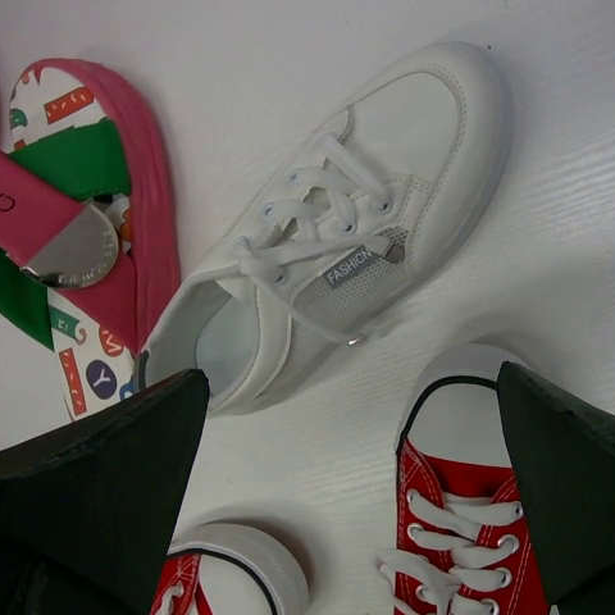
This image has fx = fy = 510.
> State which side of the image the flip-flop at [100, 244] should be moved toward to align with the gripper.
right
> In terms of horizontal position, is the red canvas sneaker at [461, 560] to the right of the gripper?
yes
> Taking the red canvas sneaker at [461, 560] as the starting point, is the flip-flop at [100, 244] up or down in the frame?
up
